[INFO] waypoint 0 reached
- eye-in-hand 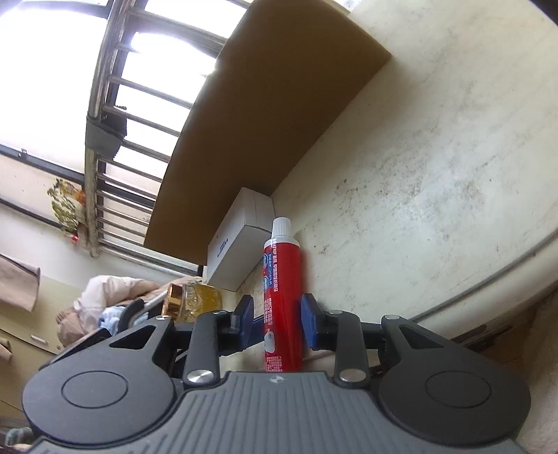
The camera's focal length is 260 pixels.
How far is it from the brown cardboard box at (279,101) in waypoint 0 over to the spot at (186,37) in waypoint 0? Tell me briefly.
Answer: Roughly 0.594 m in a straight line.
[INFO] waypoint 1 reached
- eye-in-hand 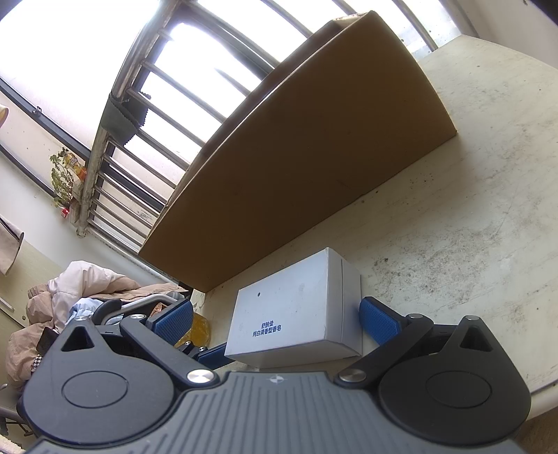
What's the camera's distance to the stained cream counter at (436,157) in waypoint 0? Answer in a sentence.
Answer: It's 0.115 m away.
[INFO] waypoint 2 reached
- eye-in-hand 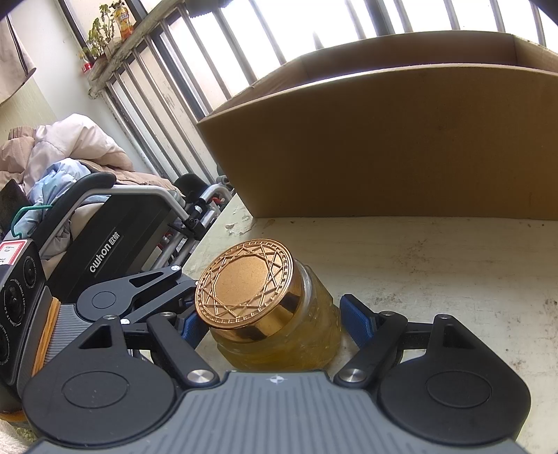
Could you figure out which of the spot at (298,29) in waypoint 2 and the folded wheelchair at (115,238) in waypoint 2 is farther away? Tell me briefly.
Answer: the spot at (298,29) in waypoint 2
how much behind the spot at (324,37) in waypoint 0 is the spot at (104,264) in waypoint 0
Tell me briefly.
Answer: by 1.335 m
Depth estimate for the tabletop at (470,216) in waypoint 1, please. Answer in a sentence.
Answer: The camera is 0.127 m from the tabletop at (470,216) in waypoint 1.
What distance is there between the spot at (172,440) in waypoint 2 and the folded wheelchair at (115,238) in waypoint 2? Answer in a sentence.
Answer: I'd say 0.478 m.
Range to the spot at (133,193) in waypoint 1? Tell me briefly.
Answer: About 1.052 m from the camera.
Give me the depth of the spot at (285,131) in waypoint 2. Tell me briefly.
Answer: 0.180 m, roughly.
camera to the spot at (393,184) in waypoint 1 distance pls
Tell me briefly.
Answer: Somewhere near 0.198 m.
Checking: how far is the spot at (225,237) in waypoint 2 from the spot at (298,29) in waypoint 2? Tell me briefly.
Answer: Just about 0.621 m.
